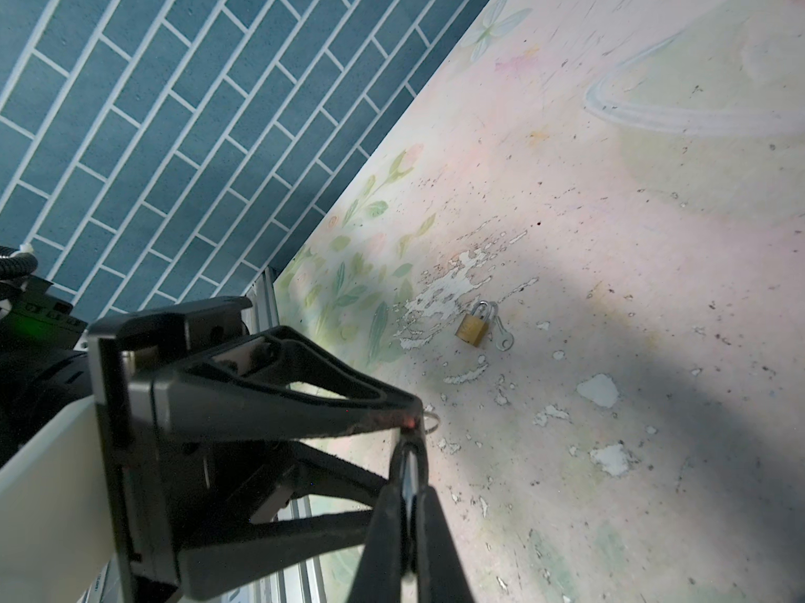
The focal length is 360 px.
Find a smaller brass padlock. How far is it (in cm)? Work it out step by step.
Pixel: (474, 325)
Endpoints: (466, 341), (488, 302)
Apparent size = sqrt((488 - 466)^2 + (341 - 302)^2) = 45 px
Real size: about 3.6 cm
Depth = focal length * real size / apparent size = 360 * 3.6 / 45 = 28.8 cm
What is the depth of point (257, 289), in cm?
65.2
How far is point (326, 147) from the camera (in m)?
0.604
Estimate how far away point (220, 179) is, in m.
0.566
